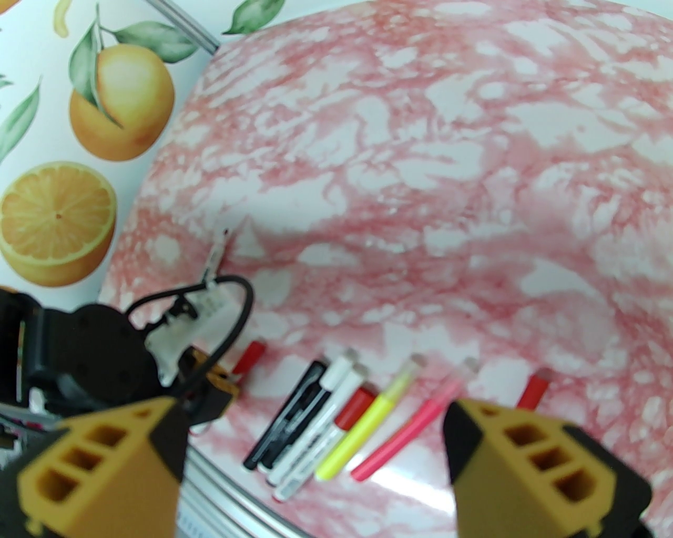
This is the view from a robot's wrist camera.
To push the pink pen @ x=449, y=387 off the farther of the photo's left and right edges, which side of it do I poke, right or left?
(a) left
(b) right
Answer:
b
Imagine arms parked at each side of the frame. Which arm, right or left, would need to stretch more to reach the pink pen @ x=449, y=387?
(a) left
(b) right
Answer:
a
